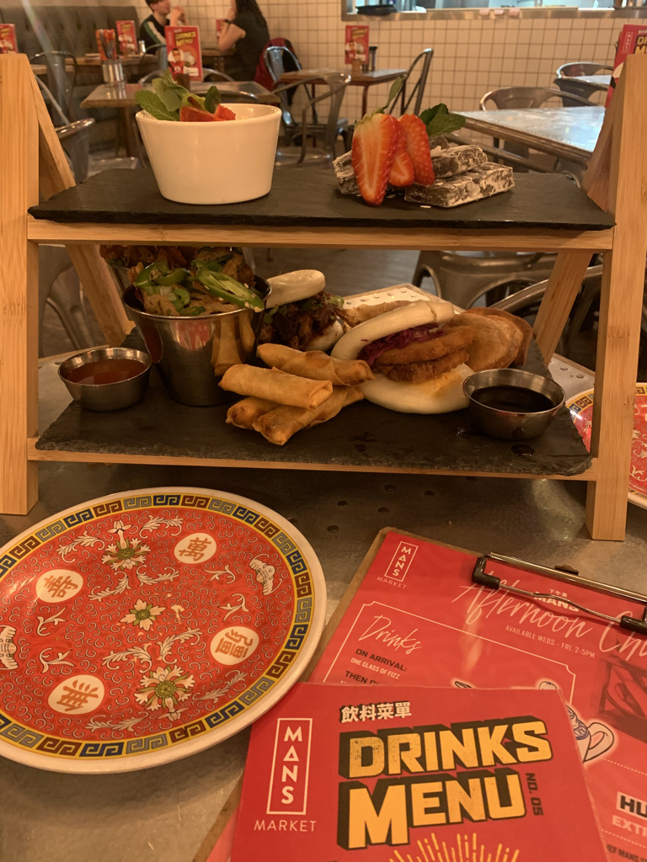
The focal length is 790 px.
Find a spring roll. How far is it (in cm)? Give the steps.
Pixel: (316, 364)
Opposite edges: (258, 353), (372, 378)
Size in pixels = √((372 − 258)² + (378 − 353)²) = 117 px
True size ≈ 8.0 cm
Depth = focal length × true size / size in pixels = 790 × 8.0 / 117 = 54.0 cm
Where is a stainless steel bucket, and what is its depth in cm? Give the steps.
Pixel: (198, 348)
Opposite edges: (146, 347), (254, 348)
Size in pixels = √((254 − 146)² + (348 − 347)²) = 108 px
True size ≈ 7.4 cm
Depth = focal length × true size / size in pixels = 790 × 7.4 / 108 = 54.1 cm
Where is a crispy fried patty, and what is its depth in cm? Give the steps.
Pixel: (429, 348)
Opposite edges: (380, 360), (473, 334)
Size in pixels = √((473 − 380)² + (360 − 334)²) = 97 px
True size ≈ 6.7 cm
Depth = focal length × true size / size in pixels = 790 × 6.7 / 97 = 54.6 cm
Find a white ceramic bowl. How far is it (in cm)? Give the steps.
Pixel: (214, 154)
Opposite edges: (150, 162), (275, 149)
Size in pixels = √((275 − 150)² + (162 − 149)²) = 126 px
True size ≈ 7.4 cm
Depth = focal length × true size / size in pixels = 790 × 7.4 / 126 = 46.4 cm
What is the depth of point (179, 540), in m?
0.49
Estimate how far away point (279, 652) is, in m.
0.41
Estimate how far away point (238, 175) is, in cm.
47.4
